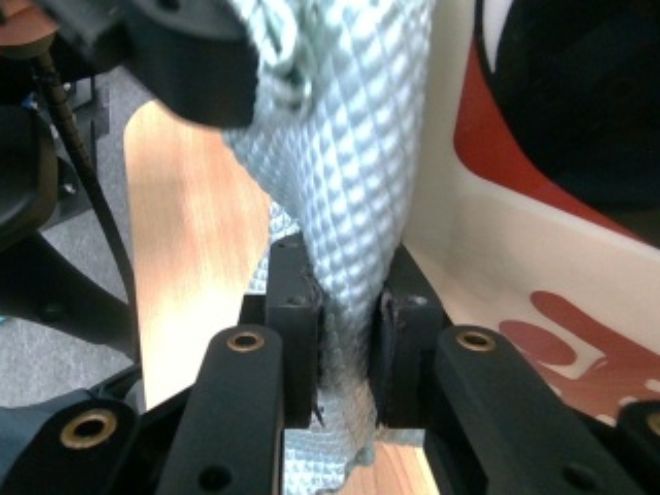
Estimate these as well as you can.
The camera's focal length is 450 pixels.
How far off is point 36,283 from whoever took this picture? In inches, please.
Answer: 12.2 in
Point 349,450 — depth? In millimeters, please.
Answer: 98 mm
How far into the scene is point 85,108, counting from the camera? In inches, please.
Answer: 51.8 in
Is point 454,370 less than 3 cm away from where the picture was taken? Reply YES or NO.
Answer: NO
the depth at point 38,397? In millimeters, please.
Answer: 1041 mm
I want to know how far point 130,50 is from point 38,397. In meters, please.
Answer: 1.260 m
